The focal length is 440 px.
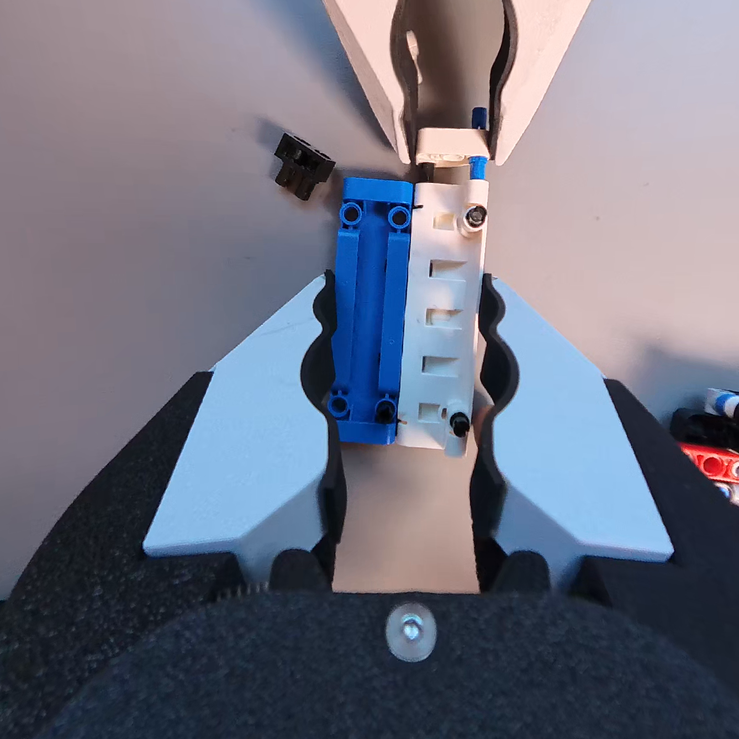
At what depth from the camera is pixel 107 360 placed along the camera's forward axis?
0.169m

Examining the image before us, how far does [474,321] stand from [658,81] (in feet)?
0.336

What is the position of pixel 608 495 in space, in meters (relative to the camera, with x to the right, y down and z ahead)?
(0.037, 0.019, 0.068)

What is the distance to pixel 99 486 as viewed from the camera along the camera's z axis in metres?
0.077

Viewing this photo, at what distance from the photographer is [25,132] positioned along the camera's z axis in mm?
160

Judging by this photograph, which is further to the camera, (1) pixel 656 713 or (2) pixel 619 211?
(2) pixel 619 211

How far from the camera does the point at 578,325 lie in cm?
14.6

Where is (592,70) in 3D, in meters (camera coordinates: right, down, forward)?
(0.076, -0.102, 0.132)

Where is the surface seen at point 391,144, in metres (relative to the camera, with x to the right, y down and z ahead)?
(0.008, -0.071, 0.131)

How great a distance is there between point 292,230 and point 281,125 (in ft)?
0.119

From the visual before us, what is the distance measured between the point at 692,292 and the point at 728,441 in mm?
50

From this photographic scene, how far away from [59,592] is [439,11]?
0.579 ft

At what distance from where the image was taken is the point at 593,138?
0.444ft

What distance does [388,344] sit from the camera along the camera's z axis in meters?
0.147

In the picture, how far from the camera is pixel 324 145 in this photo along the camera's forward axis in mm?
147

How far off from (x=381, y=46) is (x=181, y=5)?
9.1 centimetres

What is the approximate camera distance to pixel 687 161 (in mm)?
133

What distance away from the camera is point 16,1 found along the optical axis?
15.2 centimetres

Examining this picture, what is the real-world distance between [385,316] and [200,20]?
0.393 feet

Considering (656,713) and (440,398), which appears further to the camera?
(440,398)
